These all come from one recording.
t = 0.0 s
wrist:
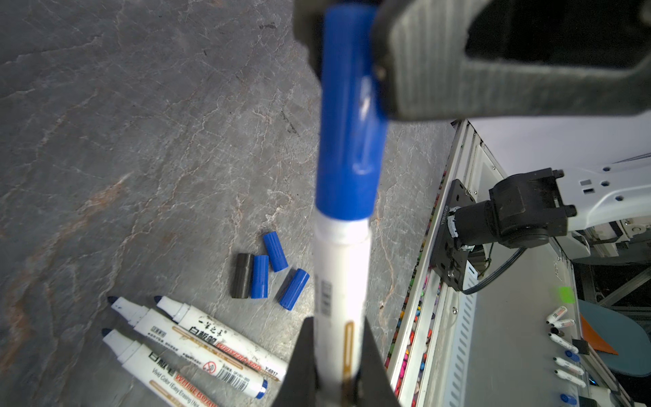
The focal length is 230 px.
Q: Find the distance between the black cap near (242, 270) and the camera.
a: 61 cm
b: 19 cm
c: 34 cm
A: b: 19 cm
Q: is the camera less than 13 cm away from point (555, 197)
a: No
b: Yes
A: a: No
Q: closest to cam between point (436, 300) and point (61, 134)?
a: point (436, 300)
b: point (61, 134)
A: b: point (61, 134)
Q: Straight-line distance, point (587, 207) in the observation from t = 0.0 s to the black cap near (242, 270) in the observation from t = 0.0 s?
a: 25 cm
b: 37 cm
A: b: 37 cm
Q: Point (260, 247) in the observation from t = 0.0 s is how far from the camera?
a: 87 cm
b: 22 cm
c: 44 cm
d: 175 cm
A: b: 22 cm
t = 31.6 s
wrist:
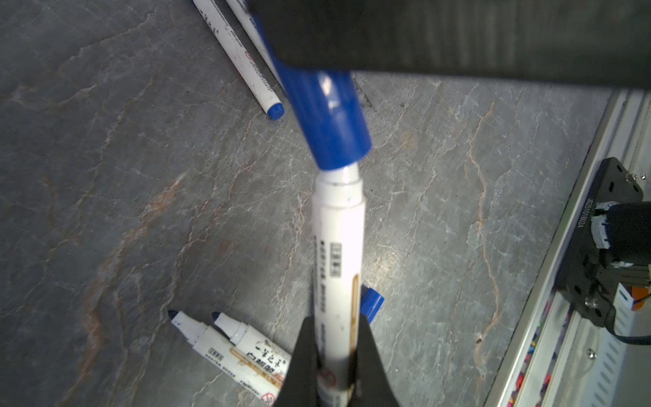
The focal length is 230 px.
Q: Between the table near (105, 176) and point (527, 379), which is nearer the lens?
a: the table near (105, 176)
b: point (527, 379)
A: a: the table near (105, 176)
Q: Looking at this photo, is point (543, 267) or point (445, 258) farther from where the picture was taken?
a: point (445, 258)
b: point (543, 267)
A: b: point (543, 267)
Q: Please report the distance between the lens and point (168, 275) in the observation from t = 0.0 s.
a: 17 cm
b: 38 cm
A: a: 17 cm
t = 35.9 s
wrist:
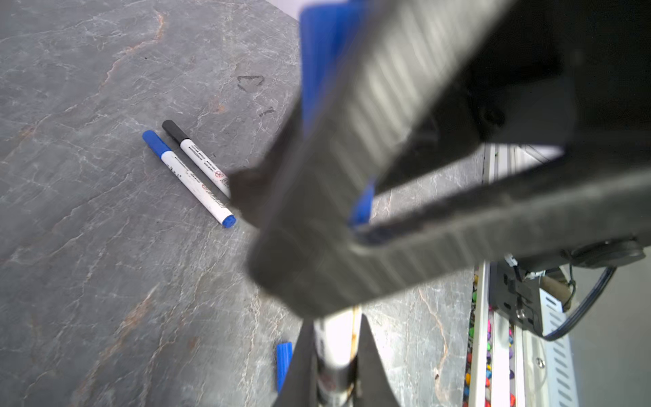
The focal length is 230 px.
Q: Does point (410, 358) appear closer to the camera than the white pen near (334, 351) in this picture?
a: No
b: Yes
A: a: No
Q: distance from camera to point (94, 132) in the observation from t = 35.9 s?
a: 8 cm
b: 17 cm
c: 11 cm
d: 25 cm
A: d: 25 cm
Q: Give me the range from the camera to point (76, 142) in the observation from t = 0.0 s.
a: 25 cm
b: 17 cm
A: b: 17 cm
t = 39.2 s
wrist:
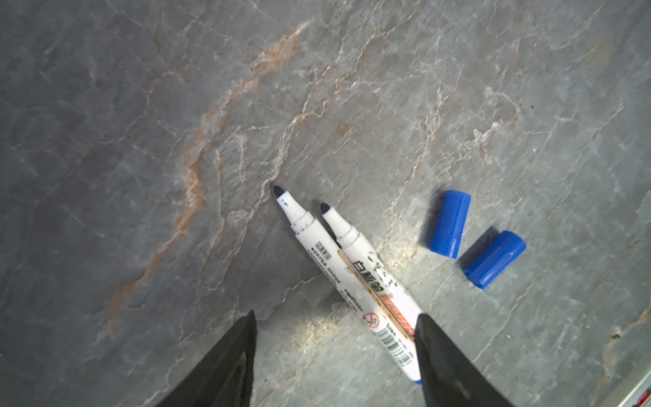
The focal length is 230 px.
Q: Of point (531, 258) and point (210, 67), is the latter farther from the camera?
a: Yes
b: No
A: b: No
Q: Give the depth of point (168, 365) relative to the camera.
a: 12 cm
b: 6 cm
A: a: 12 cm
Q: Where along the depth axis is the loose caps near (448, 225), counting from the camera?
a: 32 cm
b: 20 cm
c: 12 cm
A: c: 12 cm
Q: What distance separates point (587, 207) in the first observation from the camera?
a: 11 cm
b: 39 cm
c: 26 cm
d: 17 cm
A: c: 26 cm
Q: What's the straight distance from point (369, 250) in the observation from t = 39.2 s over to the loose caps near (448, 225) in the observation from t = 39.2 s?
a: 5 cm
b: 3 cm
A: a: 5 cm
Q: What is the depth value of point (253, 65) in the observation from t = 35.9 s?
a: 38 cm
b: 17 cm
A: a: 38 cm
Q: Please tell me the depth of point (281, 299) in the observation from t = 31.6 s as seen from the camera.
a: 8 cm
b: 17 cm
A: b: 17 cm
